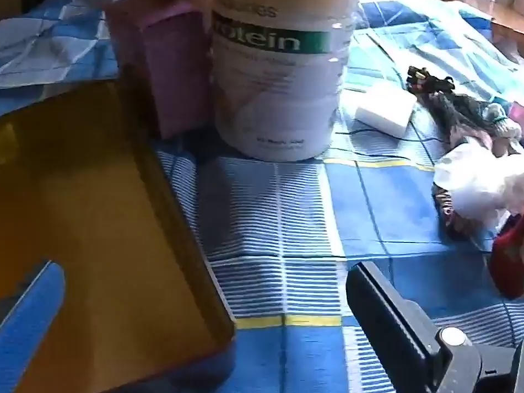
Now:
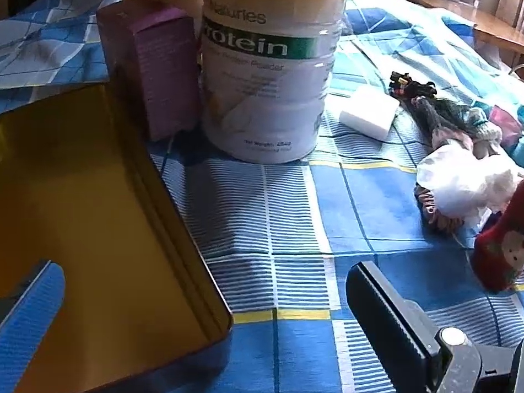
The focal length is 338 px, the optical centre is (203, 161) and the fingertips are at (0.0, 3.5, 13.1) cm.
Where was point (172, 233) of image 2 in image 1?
[178, 235]
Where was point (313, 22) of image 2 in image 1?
[326, 16]
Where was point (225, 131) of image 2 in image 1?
[237, 129]
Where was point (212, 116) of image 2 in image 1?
[224, 114]
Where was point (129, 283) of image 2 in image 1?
[135, 285]
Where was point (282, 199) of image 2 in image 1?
[295, 199]
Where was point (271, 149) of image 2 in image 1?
[284, 147]
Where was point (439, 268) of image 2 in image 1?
[455, 272]
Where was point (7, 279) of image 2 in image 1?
[12, 279]
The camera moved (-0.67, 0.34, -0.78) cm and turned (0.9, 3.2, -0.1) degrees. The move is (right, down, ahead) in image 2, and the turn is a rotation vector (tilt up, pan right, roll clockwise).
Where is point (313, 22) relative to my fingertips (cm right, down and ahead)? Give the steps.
Match in image 1: (326, 16)
Lens distortion: too large to triangulate
Depth by eye: about 22.7 cm
Right of the camera: about 8.1 cm
Down from the camera: about -10.3 cm
From the fingertips = (right, down, depth) - fingertips = (8.1, -10.3, 22.7) - (0.0, 3.5, 13.1) = (8.1, -13.8, 9.6) cm
If I closed now, would that point be between the fingertips? no
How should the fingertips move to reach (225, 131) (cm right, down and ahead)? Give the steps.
Match in image 1: (237, 129)
Lens distortion: small
With the camera's turn undone = (237, 129) rotated by (-0.9, -3.2, 0.1) degrees = (218, 135)
Parallax in x = 218 - 225 = -7 px, too small to triangulate
Depth by eye: about 30.4 cm
Right of the camera = (x - centre x) * depth / focal length = (225 - 203) * 30.4 / 338 = 2.0 cm
Down from the camera = (y - centre y) * depth / focal length = (131 - 161) * 30.4 / 338 = -2.7 cm
From the fingertips = (right, down, depth) - fingertips = (2.0, -2.7, 30.4) - (0.0, 3.5, 13.1) = (2.0, -6.2, 17.3) cm
If I closed now, would that point be between the fingertips? no
